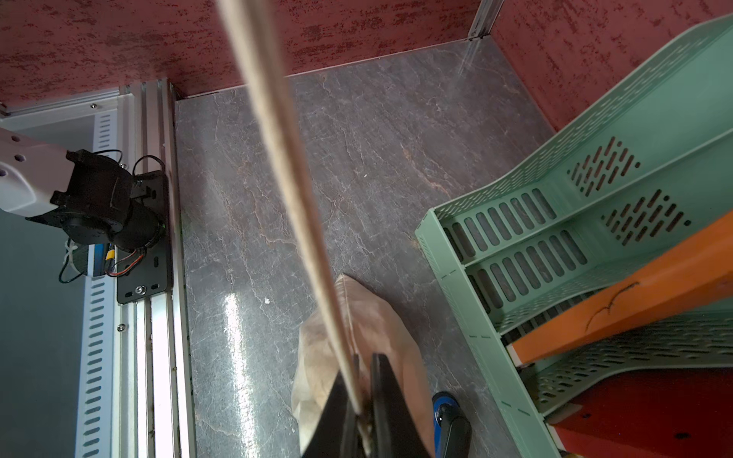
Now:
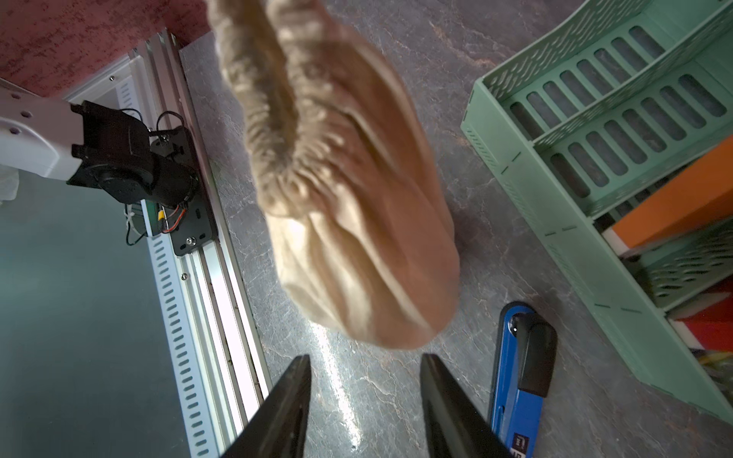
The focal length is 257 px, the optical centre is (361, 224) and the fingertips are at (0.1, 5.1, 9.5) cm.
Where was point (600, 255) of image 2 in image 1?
[504, 363]
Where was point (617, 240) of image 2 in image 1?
[515, 354]
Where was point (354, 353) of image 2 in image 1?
[293, 433]
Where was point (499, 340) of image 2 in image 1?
[427, 426]
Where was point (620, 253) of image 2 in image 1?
[517, 365]
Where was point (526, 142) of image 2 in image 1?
[459, 264]
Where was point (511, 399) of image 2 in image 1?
out of view
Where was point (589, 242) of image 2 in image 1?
[497, 351]
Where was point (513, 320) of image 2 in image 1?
[440, 410]
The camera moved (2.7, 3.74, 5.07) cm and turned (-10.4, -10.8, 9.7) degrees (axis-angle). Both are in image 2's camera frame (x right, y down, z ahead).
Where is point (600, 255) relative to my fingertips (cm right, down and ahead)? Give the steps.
In image 1: (504, 363)
Lens distortion: small, but non-square pixels can throw off triangulation
Depth ≈ 22.6 cm
Right of the camera = (x − centre x) × depth ÷ focal length = (600 − 361) × 22.6 ÷ 257 = 21.0 cm
Down from the camera = (y − centre y) × depth ÷ focal length = (255 − 224) × 22.6 ÷ 257 = 2.7 cm
From the fingertips = (right, down, depth) − fingertips = (21.0, 2.7, 22.6) − (0.1, 5.1, 9.5) = (20.9, -2.4, 13.1) cm
Between the fingers? no
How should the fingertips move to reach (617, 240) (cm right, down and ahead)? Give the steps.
In image 1: (515, 354)
Lens distortion: small, but non-square pixels can throw off triangulation
Depth ≈ 21.2 cm
Right of the camera = (x − centre x) × depth ÷ focal length = (617 − 361) × 21.2 ÷ 257 = 21.1 cm
Down from the camera = (y − centre y) × depth ÷ focal length = (240 − 224) × 21.2 ÷ 257 = 1.3 cm
From the fingertips = (right, down, depth) − fingertips = (21.1, 1.3, 21.2) − (0.1, 5.1, 9.5) = (21.0, -3.8, 11.7) cm
Between the fingers? no
